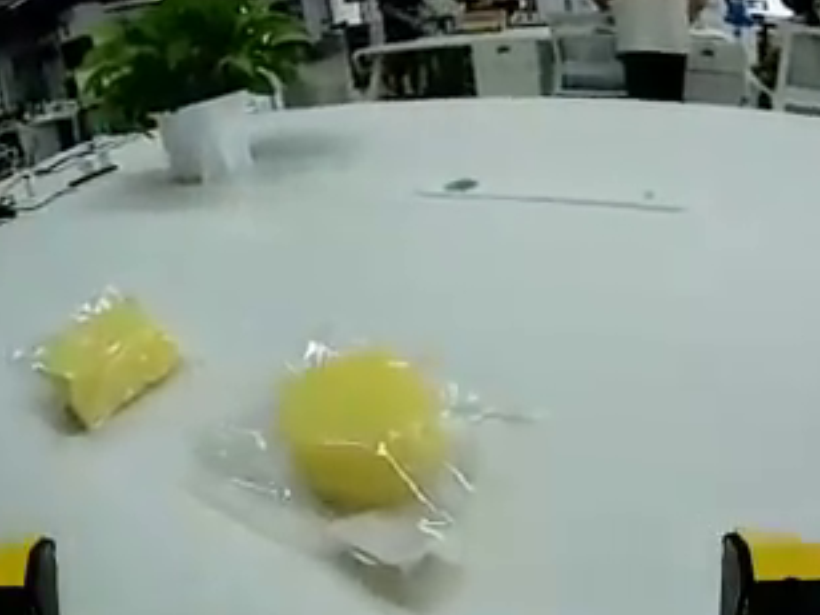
[request] Estimate the offset from the camera to the potted green plant in millimetres, expressed along x right, y down, z forward.
[reply] (-314, -346, 739)
